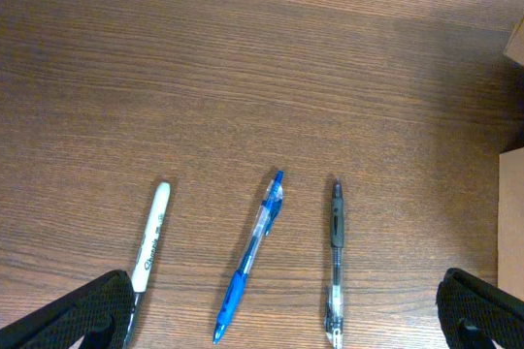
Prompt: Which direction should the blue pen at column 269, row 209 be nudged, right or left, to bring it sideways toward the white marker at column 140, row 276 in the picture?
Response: left

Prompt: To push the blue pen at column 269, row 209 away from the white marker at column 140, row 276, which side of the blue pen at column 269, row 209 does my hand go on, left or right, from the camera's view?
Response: left

